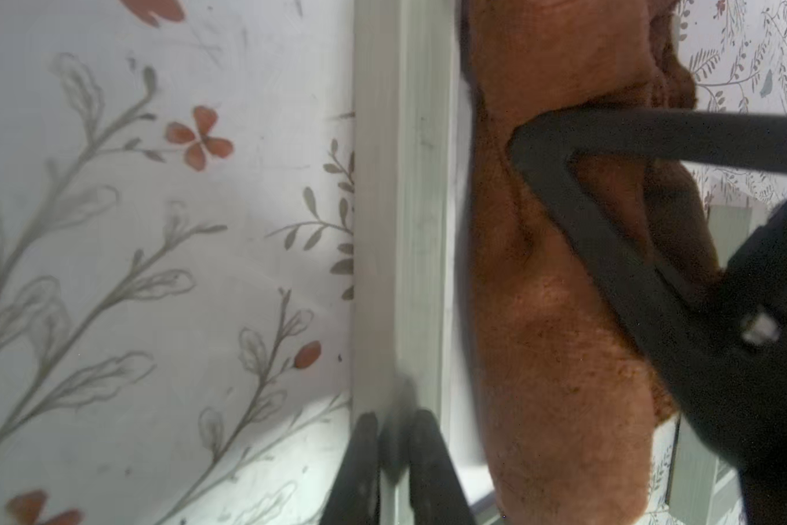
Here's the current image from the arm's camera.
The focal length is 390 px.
- gripper-frame vertical shift to the cloth at pixel 554,289: 2 cm up
- tool tip to the cloth at pixel 554,289 along axis: 2 cm
